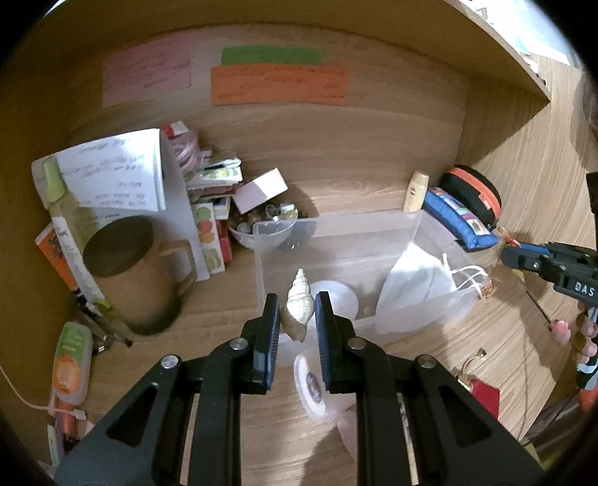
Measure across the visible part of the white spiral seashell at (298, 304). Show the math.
Physical size ≈ 3.3 cm
Endpoints: (288, 336), (307, 280)
Size in pixels = √((307 − 288)² + (336 − 280)²) = 59 px
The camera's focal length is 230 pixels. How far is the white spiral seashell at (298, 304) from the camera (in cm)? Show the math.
Distance = focal length × physical size ÷ size in pixels = 230 × 3.3 ÷ 59 = 12.9 cm
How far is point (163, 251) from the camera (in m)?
0.21
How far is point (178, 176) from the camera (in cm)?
19.8
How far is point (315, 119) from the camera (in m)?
0.33
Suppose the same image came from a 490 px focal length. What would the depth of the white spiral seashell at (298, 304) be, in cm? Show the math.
Distance = focal length × physical size ÷ size in pixels = 490 × 3.3 ÷ 59 = 27.4 cm
